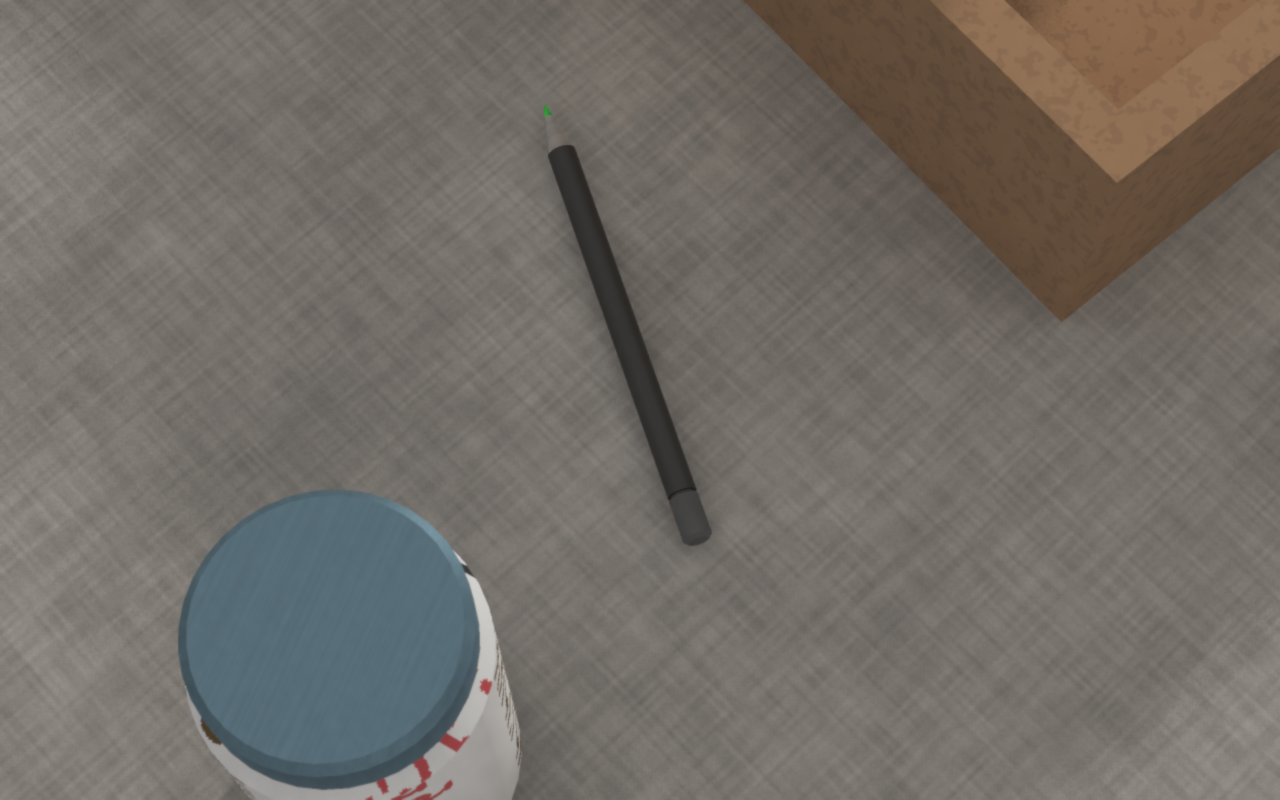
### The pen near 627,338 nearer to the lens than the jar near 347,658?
no

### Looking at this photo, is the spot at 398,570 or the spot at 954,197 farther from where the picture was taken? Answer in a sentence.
The spot at 954,197 is further.

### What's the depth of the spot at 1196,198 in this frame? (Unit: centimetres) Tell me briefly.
Depth: 55.6 centimeters.

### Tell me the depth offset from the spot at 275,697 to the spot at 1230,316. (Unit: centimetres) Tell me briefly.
Around 14.6 centimeters deeper.

